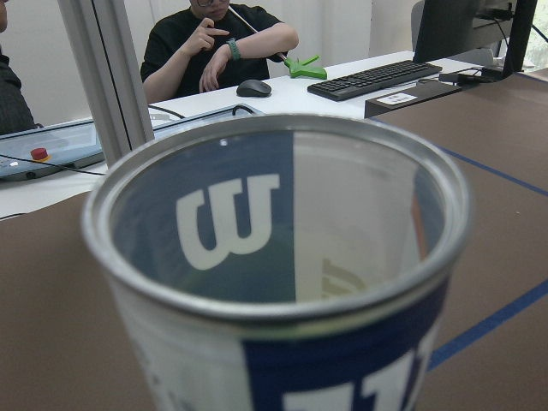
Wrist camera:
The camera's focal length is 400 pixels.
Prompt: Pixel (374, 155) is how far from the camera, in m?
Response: approximately 0.182m

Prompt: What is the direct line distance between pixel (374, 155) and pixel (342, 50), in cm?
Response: approximately 238.8cm

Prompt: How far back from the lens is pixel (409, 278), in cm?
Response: approximately 10.3cm

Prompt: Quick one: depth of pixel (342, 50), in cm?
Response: approximately 236.2cm

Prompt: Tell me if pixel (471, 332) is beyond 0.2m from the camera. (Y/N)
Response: Y

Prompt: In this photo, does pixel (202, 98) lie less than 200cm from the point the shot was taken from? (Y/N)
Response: Y

